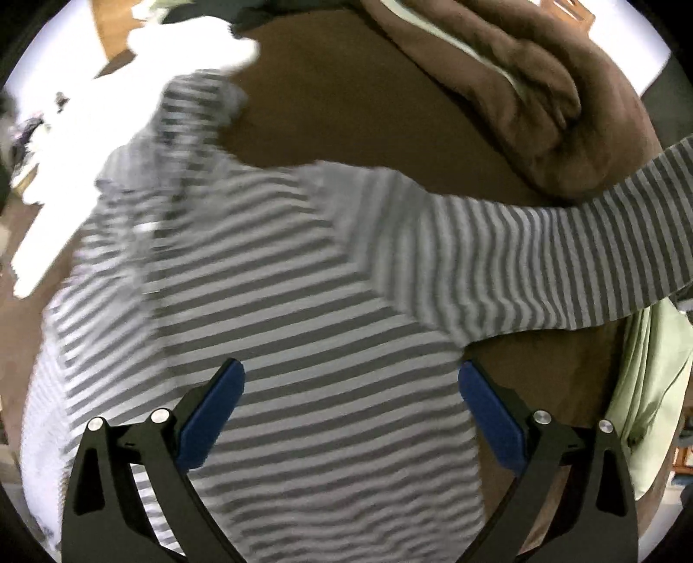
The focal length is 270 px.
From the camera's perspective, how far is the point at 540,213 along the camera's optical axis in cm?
22.5

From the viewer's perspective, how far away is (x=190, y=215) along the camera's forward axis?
0.666 feet

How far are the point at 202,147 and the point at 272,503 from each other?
33.0 cm

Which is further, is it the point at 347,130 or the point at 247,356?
the point at 347,130

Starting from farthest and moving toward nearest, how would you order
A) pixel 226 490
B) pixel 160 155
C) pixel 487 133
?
pixel 487 133, pixel 160 155, pixel 226 490

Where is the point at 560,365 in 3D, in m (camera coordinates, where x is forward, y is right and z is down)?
(0.220, 0.239, 0.089)

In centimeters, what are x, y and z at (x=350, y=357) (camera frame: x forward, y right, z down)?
(18.2, 0.1, 4.9)

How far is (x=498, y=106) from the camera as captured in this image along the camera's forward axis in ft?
0.70

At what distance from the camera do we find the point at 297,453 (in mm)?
160

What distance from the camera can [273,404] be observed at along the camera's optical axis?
6.70 inches

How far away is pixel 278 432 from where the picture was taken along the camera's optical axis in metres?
0.16

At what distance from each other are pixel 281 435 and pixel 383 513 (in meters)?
0.10

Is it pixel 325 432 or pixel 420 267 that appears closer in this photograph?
pixel 325 432

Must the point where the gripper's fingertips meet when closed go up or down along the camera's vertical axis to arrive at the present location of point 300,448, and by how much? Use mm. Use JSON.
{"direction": "down", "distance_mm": 80}

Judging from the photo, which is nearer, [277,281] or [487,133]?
[277,281]

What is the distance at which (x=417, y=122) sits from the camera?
288 mm

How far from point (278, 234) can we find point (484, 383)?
177 mm

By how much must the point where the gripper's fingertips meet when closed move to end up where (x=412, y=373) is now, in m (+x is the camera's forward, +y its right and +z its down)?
(0.050, 0.046, 0.027)

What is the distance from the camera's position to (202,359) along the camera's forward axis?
6.91 inches

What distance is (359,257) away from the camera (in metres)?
0.20

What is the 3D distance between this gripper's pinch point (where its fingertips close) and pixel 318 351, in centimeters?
5.7

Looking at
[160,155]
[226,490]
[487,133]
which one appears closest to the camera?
[226,490]

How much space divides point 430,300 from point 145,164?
309mm

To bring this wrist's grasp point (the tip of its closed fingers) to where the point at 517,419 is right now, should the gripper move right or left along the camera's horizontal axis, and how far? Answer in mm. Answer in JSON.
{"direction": "right", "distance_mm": 52}

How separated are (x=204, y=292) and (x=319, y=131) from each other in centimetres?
22.4

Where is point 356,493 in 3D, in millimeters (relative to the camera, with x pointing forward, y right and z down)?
(151, 5, 151)

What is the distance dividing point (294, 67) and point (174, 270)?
0.37 meters
